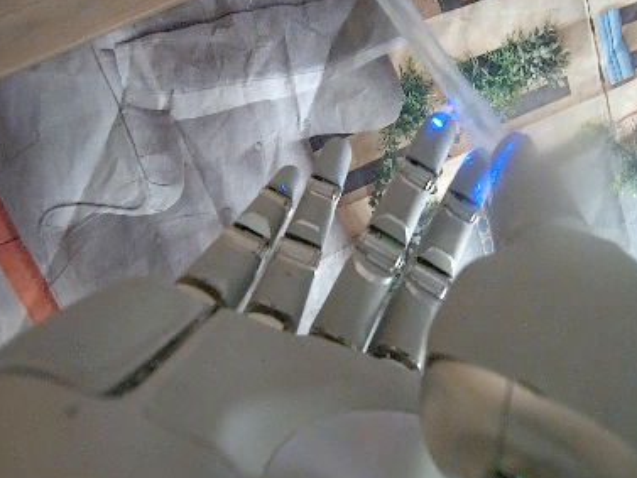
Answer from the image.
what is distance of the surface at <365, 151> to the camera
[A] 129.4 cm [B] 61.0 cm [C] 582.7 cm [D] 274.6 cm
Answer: [B] 61.0 cm
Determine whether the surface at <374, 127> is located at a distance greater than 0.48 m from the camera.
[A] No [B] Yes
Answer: [B] Yes
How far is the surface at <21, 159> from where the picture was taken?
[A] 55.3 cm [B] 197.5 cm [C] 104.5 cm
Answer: [A] 55.3 cm
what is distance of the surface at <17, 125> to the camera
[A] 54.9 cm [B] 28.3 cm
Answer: [A] 54.9 cm
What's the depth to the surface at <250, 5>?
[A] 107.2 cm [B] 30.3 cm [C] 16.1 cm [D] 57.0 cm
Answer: [D] 57.0 cm
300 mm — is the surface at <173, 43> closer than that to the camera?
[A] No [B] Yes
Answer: [A] No
